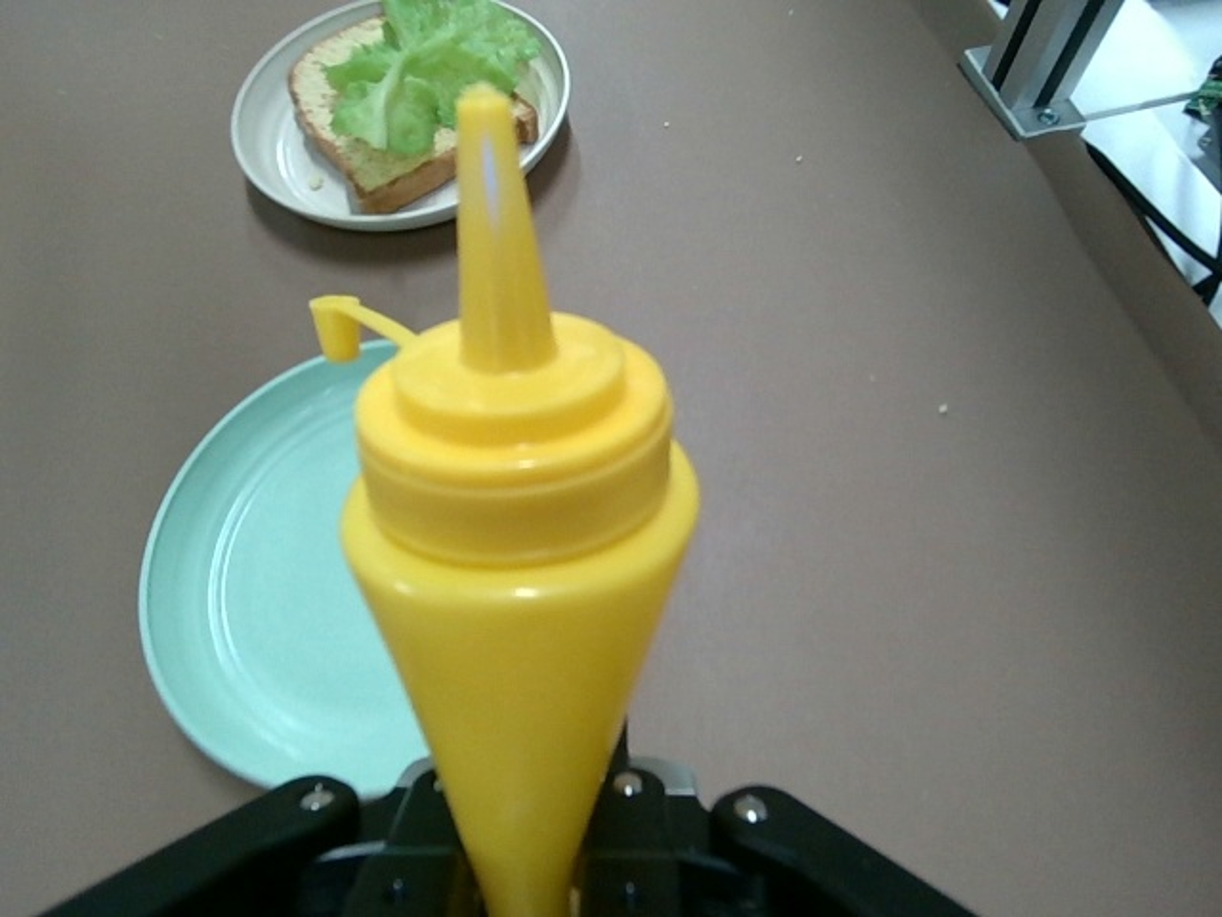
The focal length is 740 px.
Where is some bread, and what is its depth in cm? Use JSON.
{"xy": [388, 180], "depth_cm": 40.2}
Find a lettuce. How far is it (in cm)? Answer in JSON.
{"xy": [401, 85], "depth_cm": 39.8}
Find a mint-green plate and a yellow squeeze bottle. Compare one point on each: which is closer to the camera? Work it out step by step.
Mint-green plate: at (270, 663), depth ≈ 30.0 cm
Yellow squeeze bottle: at (520, 514), depth ≈ 7.9 cm
Comparison: 7.9 < 30.0
Answer: yellow squeeze bottle
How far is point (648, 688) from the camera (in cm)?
29.9
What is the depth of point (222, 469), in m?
0.33
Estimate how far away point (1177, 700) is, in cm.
28.7
